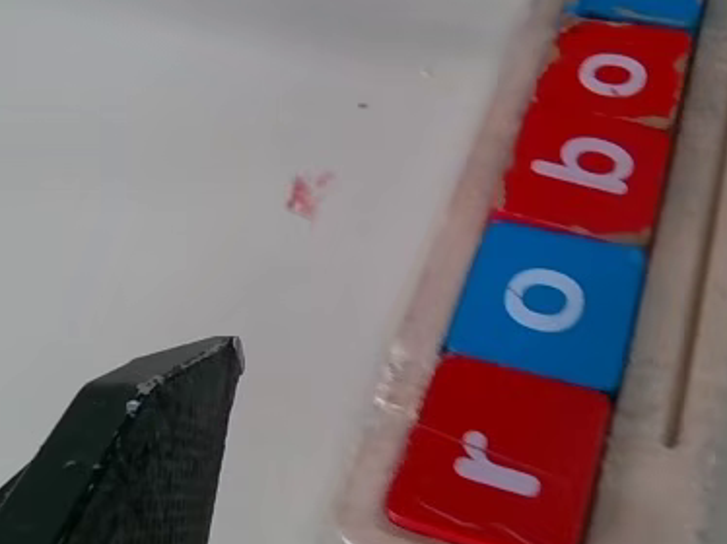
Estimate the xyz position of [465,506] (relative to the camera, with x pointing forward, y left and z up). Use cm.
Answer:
(12.1, -1.6, -3.8)

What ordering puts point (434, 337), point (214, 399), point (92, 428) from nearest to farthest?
1. point (92, 428)
2. point (214, 399)
3. point (434, 337)

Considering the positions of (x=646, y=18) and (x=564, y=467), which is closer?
(x=564, y=467)

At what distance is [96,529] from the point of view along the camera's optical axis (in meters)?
0.06

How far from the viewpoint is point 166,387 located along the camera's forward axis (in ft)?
0.26

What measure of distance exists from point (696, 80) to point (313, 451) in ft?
0.39

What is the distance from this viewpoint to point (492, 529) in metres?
0.12

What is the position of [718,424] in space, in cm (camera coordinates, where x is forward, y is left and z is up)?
(12.6, -6.1, -2.6)

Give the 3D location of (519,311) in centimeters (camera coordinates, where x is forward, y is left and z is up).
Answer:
(14.0, -2.9, -0.7)

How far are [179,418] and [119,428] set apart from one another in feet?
0.04

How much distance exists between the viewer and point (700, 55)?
6.90 inches

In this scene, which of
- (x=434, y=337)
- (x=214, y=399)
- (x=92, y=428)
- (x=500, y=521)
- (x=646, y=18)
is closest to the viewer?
(x=92, y=428)

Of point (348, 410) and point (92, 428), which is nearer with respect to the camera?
point (92, 428)

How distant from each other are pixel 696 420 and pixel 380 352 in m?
0.06

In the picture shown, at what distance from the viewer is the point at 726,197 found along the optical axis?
152 mm

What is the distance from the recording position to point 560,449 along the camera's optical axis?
0.12 m

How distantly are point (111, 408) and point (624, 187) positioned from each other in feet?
0.37

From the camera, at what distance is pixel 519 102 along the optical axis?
0.565 ft

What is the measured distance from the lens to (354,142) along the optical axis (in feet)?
0.56

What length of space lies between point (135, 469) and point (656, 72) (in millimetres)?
145

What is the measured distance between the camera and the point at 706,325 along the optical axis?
13.7 cm

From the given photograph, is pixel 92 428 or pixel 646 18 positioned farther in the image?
pixel 646 18

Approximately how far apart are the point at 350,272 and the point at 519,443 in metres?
0.05
